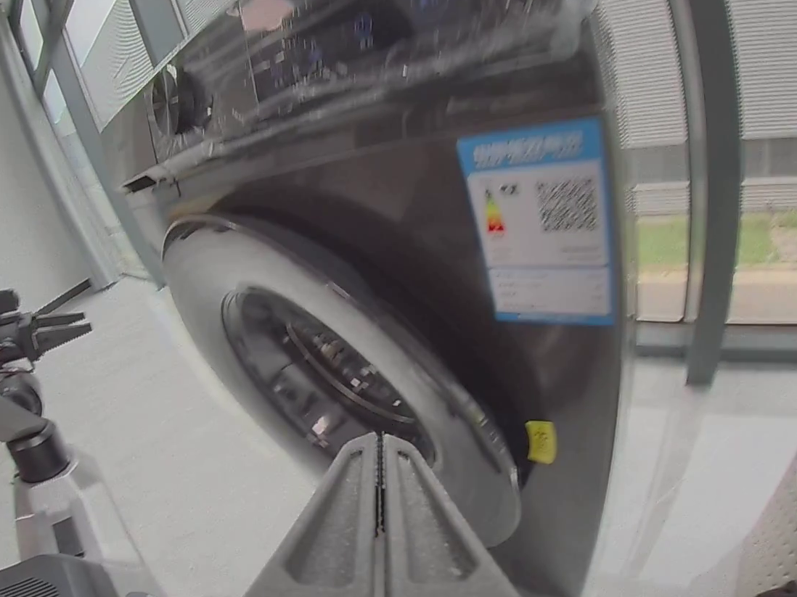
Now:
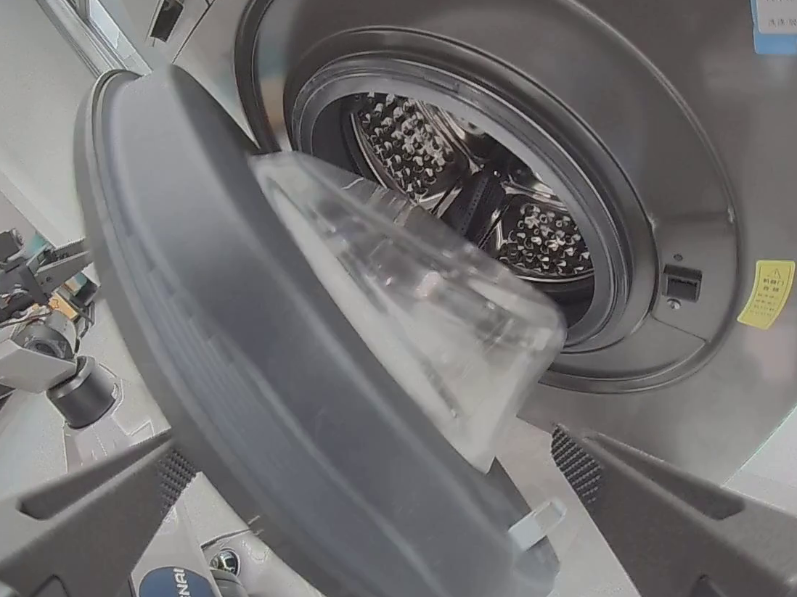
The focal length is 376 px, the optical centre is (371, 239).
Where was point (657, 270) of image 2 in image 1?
[473, 426]
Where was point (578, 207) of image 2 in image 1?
[405, 384]
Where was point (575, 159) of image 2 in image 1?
[406, 357]
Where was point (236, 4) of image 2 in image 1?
[195, 204]
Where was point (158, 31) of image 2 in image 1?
[131, 185]
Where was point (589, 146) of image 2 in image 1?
[412, 352]
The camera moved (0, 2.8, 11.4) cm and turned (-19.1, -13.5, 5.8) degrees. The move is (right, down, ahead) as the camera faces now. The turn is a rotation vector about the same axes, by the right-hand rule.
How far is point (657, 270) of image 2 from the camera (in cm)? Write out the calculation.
Match in image 1: (473, 426)
Lens distortion: too large to triangulate
Estimated depth ≈ 17.6 cm
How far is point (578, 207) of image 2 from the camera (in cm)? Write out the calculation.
Match in image 1: (405, 384)
Lens distortion: too large to triangulate
Estimated depth ≈ 18.6 cm
